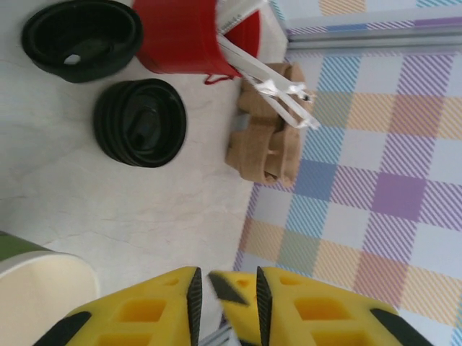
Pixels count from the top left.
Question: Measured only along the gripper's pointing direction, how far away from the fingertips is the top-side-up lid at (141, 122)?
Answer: approx. 22.6 cm

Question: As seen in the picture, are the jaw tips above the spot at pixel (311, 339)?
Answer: yes

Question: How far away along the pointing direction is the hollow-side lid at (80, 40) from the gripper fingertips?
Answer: approx. 21.8 cm

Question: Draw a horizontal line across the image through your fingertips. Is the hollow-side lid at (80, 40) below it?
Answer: no

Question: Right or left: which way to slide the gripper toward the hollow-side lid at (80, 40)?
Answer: left

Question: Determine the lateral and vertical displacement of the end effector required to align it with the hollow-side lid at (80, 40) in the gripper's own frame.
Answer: 13.5 cm left, 7.0 cm up

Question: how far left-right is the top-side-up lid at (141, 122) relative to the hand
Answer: 9.1 cm left

